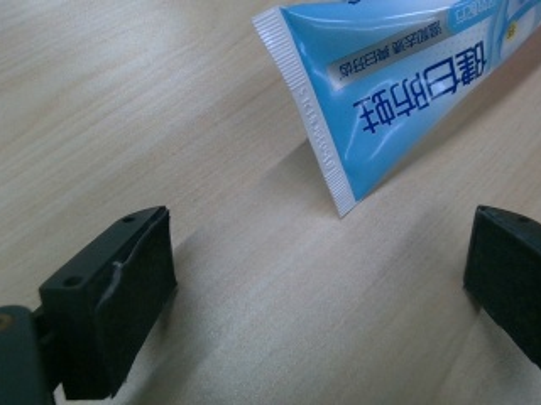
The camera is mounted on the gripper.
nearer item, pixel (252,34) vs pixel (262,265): Pixel (262,265)
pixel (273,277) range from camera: 10.7 cm
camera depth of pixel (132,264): 7.2 cm
